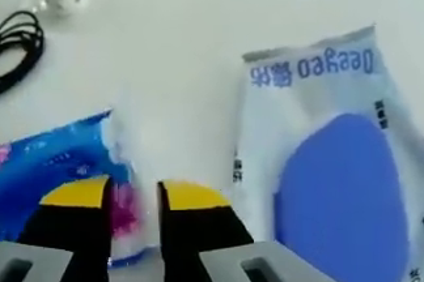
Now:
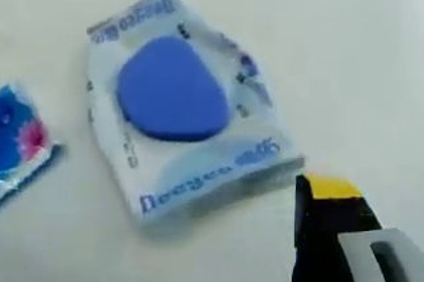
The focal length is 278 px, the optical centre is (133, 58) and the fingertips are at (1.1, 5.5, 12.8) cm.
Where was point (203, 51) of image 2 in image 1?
[400, 159]
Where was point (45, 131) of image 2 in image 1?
[143, 207]
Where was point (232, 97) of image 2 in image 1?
[412, 253]
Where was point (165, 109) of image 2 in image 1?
[337, 246]
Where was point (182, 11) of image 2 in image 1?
[384, 79]
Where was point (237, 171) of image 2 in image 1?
out of view
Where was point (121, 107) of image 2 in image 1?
[275, 223]
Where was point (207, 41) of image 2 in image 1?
[408, 146]
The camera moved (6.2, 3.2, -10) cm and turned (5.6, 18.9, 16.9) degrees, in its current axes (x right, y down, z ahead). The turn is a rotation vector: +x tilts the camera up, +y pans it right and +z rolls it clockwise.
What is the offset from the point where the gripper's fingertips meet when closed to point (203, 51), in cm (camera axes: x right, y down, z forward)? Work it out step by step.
Same point in image 1: (400, 159)
Lens distortion: too large to triangulate
Estimated depth: about 22.8 cm
Right of the camera = (x - centre x) * depth / focal length = (203 - 133) * 22.8 / 278 = 5.7 cm
Down from the camera = (y - centre y) * depth / focal length = (51 - 58) * 22.8 / 278 = -0.6 cm
Offset = (right, down, depth) - fingertips = (5.7, -0.6, 22.8) - (1.1, 5.5, 12.8) = (4.6, -6.1, 10.0) cm
Is that point where the fingertips would close? no
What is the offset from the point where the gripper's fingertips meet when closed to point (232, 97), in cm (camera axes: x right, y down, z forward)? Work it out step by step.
Same point in image 1: (412, 253)
Lens distortion: too large to triangulate
Estimated depth: about 18.8 cm
Right of the camera: about 7.0 cm
Down from the camera: about 2.8 cm
Offset = (right, down, depth) - fingertips = (7.0, 2.8, 18.8) - (1.1, 5.5, 12.8) = (5.9, -2.7, 6.0) cm
Is that point where the fingertips would close? no
